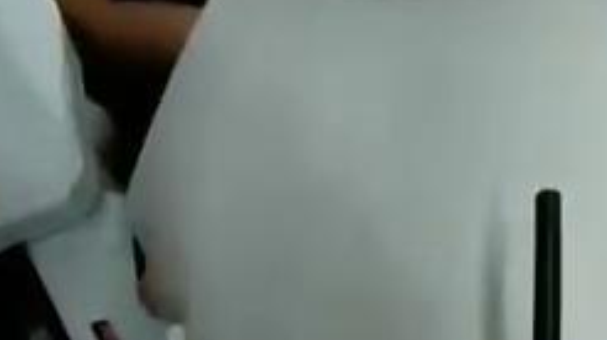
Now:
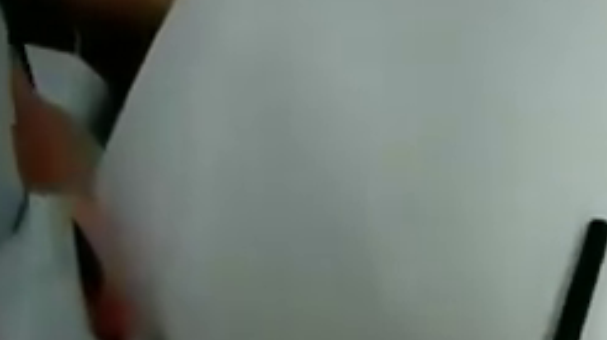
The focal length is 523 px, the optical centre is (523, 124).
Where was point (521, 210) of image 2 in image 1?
[497, 223]
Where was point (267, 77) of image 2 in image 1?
[271, 117]
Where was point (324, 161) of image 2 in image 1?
[326, 188]
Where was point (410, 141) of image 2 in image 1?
[400, 169]
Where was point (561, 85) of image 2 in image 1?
[528, 114]
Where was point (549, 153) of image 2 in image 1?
[519, 174]
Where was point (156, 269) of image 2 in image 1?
[180, 288]
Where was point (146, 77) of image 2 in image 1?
[159, 119]
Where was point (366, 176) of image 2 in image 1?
[363, 200]
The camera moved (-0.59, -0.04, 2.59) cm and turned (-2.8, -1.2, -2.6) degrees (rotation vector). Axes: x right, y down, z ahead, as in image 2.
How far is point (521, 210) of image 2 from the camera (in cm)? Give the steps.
Match in image 1: (497, 223)
Lens distortion: small
Without the rotation = (497, 223) rotated by (2.8, 1.2, 2.6) degrees = (504, 196)
Parallax in x = 504 − 521 = -17 px
Pixels from centre = 504 − 523 = -19 px
Depth = (focal length × move right − pixels from centre × move ahead) ÷ parallax = (523 × (-0.59) − (-19) × 2.59) ÷ (-17) = (-308.57 − (-49.21)) ÷ (-17) = -259.36 ÷ (-17) = 15.3 cm
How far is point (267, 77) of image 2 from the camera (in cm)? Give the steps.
Match in image 1: (271, 117)
Lens distortion: too large to triangulate
Depth ≈ 17.5 cm
